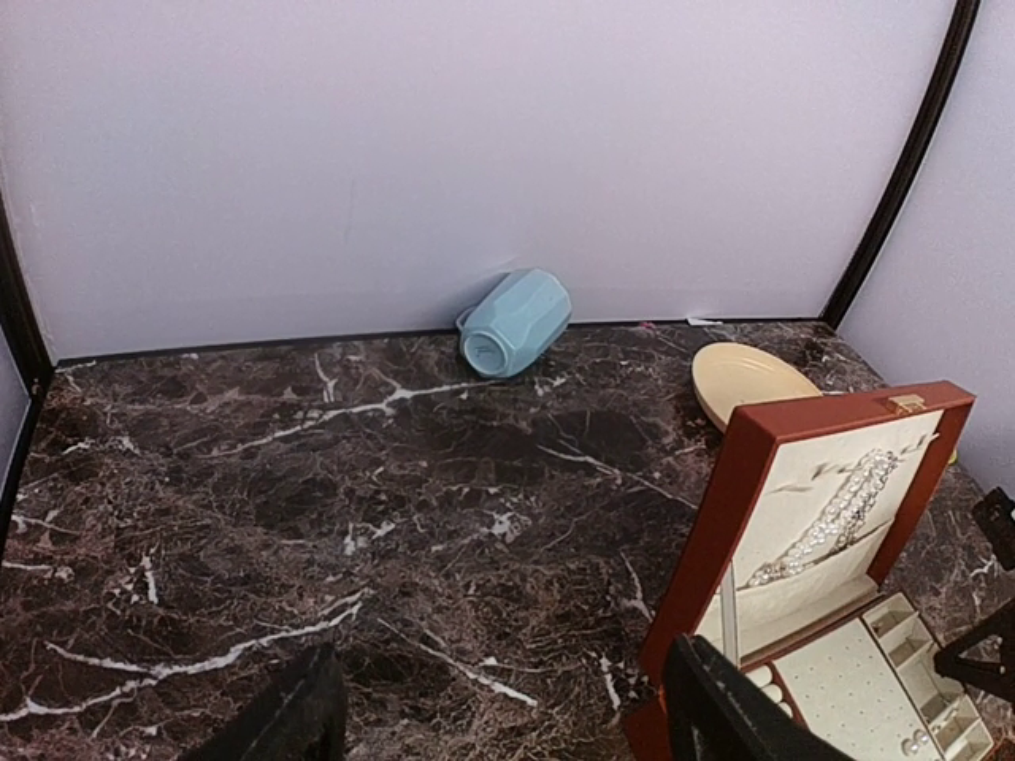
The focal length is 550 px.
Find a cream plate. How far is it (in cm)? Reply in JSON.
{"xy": [735, 373], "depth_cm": 61.5}
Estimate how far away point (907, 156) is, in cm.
66.7
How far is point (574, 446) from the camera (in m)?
0.489
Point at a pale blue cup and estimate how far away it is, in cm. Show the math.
Location: (509, 328)
Opposite edges: (490, 294), (540, 353)
Apparent size = √((540 − 490)² + (353 − 294)²) = 77 px
Real size ≈ 7.4 cm
Depth = focal length × real size / apparent size = 550 × 7.4 / 77 = 52.9 cm
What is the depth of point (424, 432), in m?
0.468
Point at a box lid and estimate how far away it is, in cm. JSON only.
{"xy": [822, 484], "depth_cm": 25.5}
